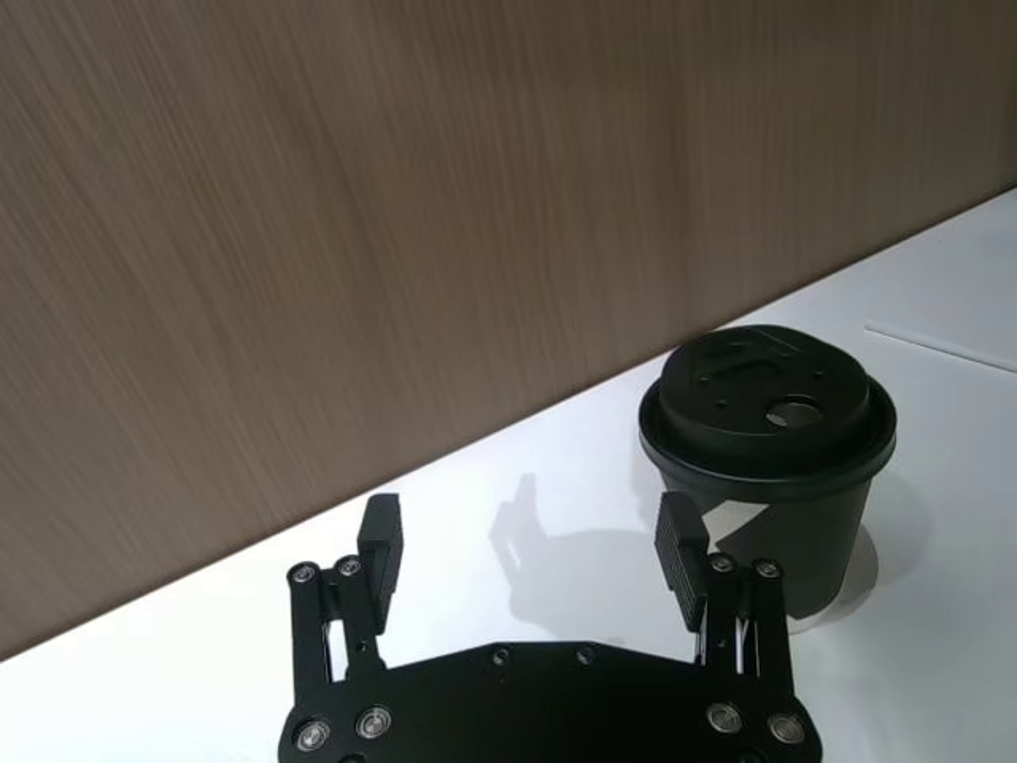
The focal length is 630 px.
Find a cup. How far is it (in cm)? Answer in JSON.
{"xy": [765, 422], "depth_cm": 21.1}
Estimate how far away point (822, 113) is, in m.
0.458
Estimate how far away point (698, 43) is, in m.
0.389
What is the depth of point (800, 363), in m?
0.231
